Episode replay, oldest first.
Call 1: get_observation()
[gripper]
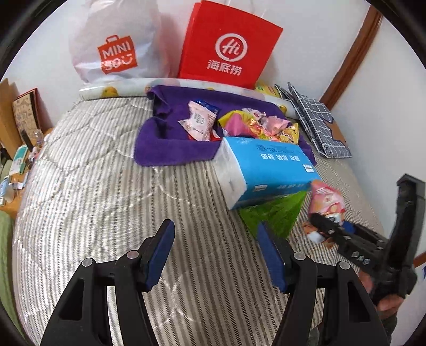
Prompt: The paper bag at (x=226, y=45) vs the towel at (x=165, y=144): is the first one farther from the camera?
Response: Yes

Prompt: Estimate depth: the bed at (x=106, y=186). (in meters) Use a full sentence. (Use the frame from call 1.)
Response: The z-distance from the camera to the bed at (x=106, y=186) is 0.181 m.

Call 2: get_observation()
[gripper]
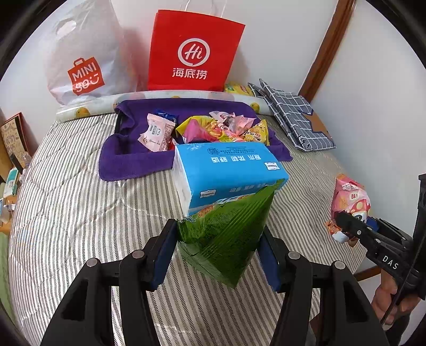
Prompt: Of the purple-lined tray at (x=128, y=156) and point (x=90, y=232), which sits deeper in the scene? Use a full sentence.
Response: Comparing how far the purple-lined tray at (x=128, y=156) and point (x=90, y=232) are from the camera, the farther is the purple-lined tray at (x=128, y=156).

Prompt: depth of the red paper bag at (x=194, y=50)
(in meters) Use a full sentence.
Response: The depth of the red paper bag at (x=194, y=50) is 0.322 m.

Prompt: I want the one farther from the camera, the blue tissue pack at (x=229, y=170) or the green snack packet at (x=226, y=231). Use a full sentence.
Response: Between the blue tissue pack at (x=229, y=170) and the green snack packet at (x=226, y=231), the object deeper in the scene is the blue tissue pack.

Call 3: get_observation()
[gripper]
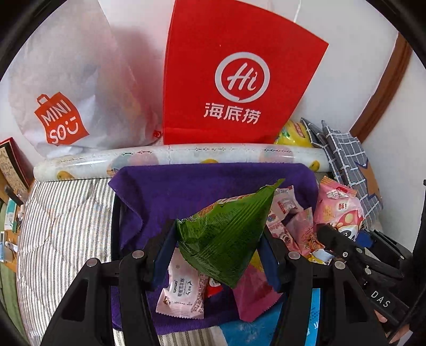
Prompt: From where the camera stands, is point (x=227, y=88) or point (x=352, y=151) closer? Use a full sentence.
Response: Between point (x=227, y=88) and point (x=352, y=151), the lens is nearest to point (x=227, y=88).

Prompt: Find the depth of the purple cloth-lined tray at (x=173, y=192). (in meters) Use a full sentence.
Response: From where the picture was taken, the purple cloth-lined tray at (x=173, y=192) is about 0.236 m away.

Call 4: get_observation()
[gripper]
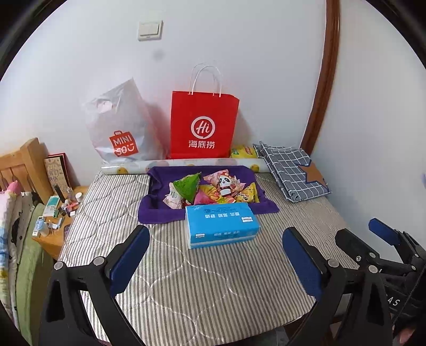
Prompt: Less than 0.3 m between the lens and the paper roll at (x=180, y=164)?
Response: No

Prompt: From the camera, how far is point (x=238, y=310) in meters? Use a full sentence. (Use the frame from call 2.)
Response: Point (x=238, y=310) sits 0.146 m from the camera.

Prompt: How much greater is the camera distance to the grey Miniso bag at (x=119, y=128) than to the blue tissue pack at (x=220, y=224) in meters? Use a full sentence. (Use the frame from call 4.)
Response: Compared with the blue tissue pack at (x=220, y=224), the grey Miniso bag at (x=119, y=128) is farther from the lens by 0.105 m.

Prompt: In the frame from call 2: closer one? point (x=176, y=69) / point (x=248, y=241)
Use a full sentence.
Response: Looking at point (x=176, y=69) and point (x=248, y=241), the camera sits closer to point (x=248, y=241).

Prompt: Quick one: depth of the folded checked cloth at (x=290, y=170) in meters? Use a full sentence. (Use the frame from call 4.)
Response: Along the camera's viewing axis, the folded checked cloth at (x=290, y=170) is 0.625 m out.

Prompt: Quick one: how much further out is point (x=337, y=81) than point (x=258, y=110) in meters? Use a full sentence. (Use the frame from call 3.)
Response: Point (x=337, y=81) is farther from the camera than point (x=258, y=110) by 0.056 m.

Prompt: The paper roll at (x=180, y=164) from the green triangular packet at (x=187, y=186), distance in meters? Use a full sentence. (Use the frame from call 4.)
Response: The direct distance between the paper roll at (x=180, y=164) and the green triangular packet at (x=187, y=186) works out to 0.181 m.

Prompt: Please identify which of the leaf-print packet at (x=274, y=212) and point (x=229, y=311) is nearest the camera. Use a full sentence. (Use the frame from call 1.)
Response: Of the leaf-print packet at (x=274, y=212) and point (x=229, y=311), nearest the camera position is point (x=229, y=311).

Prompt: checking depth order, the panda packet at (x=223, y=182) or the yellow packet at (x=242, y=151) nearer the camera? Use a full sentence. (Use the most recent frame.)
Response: Depth-wise, of the panda packet at (x=223, y=182) and the yellow packet at (x=242, y=151), the nearer is the panda packet.

